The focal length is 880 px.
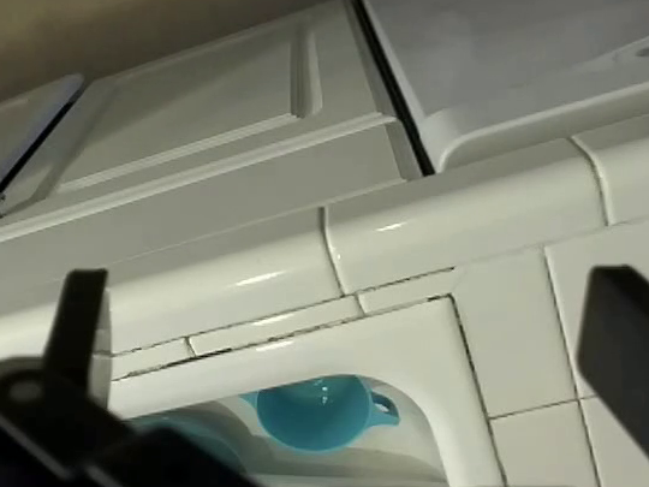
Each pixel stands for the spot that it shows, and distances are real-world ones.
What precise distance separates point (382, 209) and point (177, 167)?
285 mm

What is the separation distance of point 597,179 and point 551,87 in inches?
4.95

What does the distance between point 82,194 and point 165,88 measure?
1.235 ft

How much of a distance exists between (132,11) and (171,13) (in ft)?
0.21

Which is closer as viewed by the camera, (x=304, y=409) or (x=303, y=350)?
(x=303, y=350)

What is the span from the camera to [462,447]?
0.61 m

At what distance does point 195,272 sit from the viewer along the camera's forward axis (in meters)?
0.55

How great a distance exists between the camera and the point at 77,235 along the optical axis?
2.230 feet

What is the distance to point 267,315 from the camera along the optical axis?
0.56m

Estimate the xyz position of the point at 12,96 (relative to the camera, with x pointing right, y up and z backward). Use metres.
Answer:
(-0.533, 0.251, -1.443)

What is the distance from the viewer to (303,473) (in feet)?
2.70

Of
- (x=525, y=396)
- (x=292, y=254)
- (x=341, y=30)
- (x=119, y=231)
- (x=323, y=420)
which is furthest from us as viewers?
(x=341, y=30)

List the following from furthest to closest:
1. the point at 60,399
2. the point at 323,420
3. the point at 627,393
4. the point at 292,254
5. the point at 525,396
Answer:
the point at 323,420 → the point at 525,396 → the point at 292,254 → the point at 627,393 → the point at 60,399

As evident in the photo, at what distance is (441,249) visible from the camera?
0.55 m

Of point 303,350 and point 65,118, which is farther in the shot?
point 65,118

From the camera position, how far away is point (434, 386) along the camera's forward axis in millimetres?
588

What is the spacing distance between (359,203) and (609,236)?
0.14 meters

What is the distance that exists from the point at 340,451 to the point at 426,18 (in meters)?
0.47

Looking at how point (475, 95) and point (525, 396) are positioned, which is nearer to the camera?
point (525, 396)

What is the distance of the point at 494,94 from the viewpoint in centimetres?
65.6

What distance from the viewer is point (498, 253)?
54.9 cm

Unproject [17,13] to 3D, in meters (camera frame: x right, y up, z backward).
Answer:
(-0.504, 0.378, -1.380)

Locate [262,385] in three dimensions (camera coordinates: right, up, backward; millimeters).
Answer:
(-41, -92, -580)
